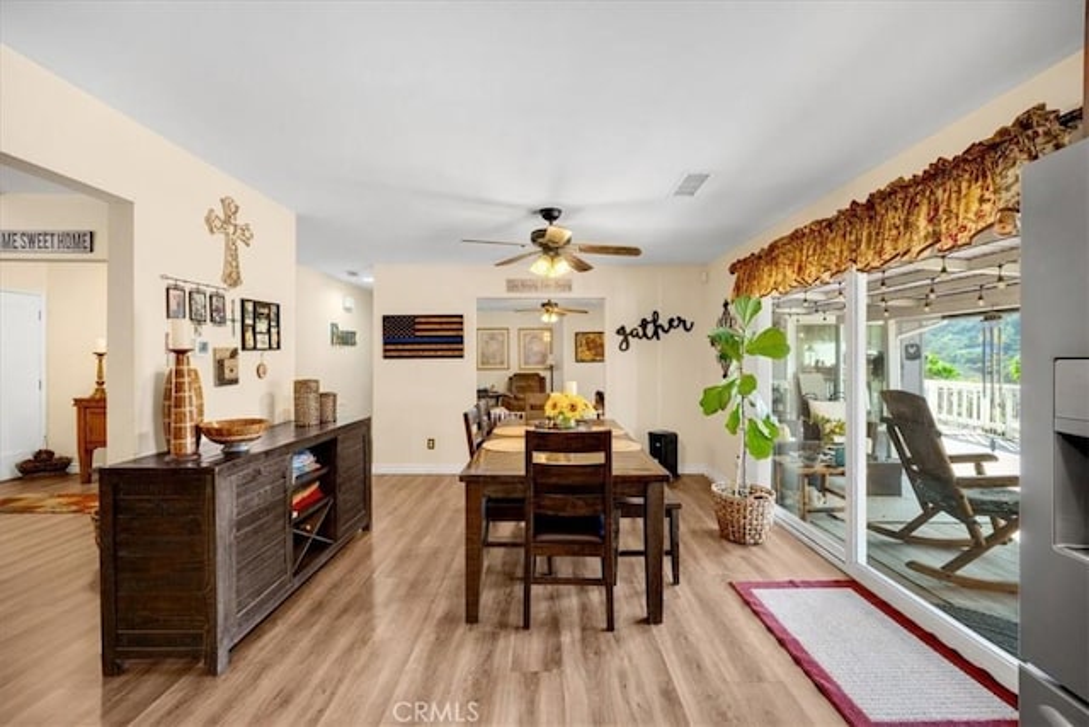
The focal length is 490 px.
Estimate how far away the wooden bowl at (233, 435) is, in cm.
230.7
